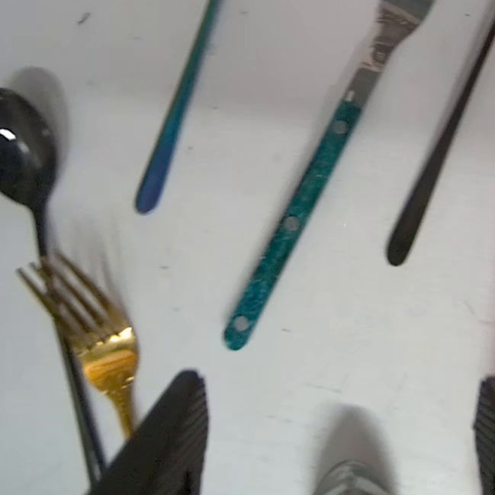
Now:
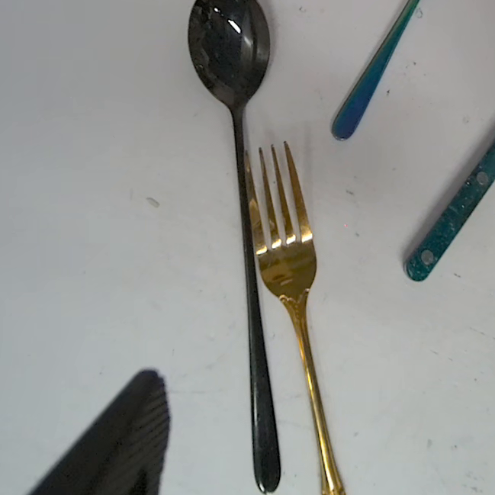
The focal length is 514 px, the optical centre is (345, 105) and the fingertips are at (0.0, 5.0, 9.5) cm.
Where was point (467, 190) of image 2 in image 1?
[277, 241]
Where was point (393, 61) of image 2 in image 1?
[190, 114]
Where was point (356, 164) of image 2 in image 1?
[166, 235]
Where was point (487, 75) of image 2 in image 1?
[298, 97]
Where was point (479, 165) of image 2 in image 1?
[288, 209]
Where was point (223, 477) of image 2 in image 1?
out of view
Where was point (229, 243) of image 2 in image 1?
[52, 347]
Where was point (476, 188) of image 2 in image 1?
[286, 236]
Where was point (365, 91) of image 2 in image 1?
[163, 157]
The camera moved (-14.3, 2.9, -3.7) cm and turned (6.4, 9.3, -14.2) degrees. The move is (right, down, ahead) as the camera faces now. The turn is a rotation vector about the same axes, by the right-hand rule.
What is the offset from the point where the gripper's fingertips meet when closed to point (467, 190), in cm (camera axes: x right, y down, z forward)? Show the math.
Match in image 1: (277, 241)
Lens distortion: small
Without the rotation = (277, 241) rotated by (-6.4, -9.3, 14.2) degrees = (144, 278)
Shift in x = 144 − 467 = -323 px
Pixels from centre = 144 − 345 = -201 px
Depth = (focal length × move right − pixels from centre × move ahead) ÷ shift = (514 × (-14.3) − (-201) × (-3.7)) ÷ (-323) = (-7350.2 − 743.7) ÷ (-323) = -8093.9 ÷ (-323) = 25.1 cm
Right of the camera ≈ 6.0 cm
Down from the camera ≈ 3.9 cm
Offset = (right, down, depth) − fingertips = (6.0, 3.9, 25.1) − (0.0, 5.0, 9.5) = (6.0, -1.1, 15.6) cm
Between the fingers? no
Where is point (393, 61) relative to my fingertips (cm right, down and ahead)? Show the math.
Match in image 1: (190, 114)
Lens distortion: small
Without the rotation = (190, 114) rotated by (-6.4, -9.3, 14.2) degrees = (89, 122)
Shift in x = 89 − 393 = -304 px
Pixels from centre = 89 − 345 = -256 px
Depth = (focal length × move right − pixels from centre × move ahead) ÷ shift = (514 × (-14.3) − (-256) × (-3.7)) ÷ (-304) = (-7350.2 − 947.2) ÷ (-304) = -8297.4 ÷ (-304) = 27.3 cm
Right of the camera = (x − centre x) × depth ÷ focal length = (393 − 345) × 27.3 ÷ 514 = 2.5 cm
Down from the camera = (y − centre y) × depth ÷ focal length = (61 − 105) × 27.3 ÷ 514 = -2.3 cm
Offset = (right, down, depth) − fingertips = (2.5, -2.3, 27.3) − (0.0, 5.0, 9.5) = (2.5, -7.3, 17.8) cm
Between the fingers? no
